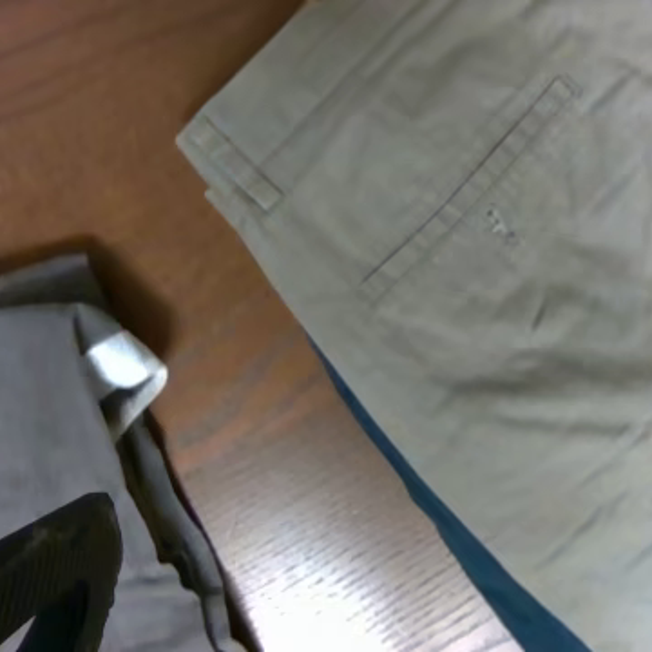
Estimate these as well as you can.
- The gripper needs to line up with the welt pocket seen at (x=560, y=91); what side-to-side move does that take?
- Looks like 7.1 cm right.
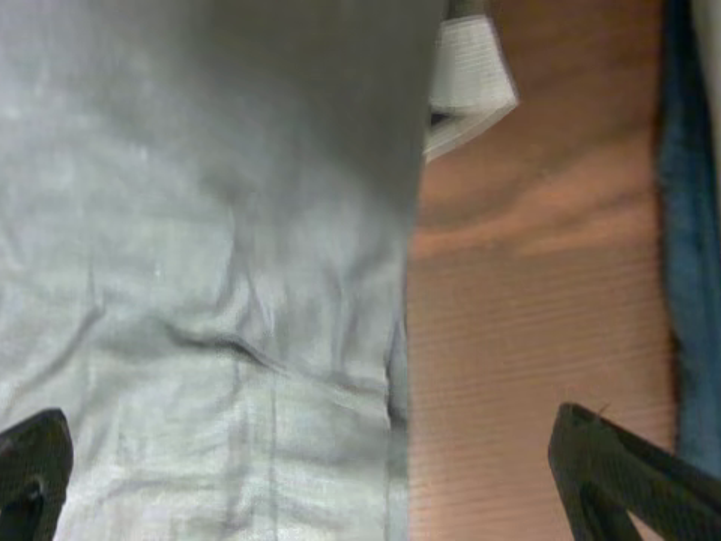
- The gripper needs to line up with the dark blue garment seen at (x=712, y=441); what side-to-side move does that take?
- Looks like 15.3 cm right.
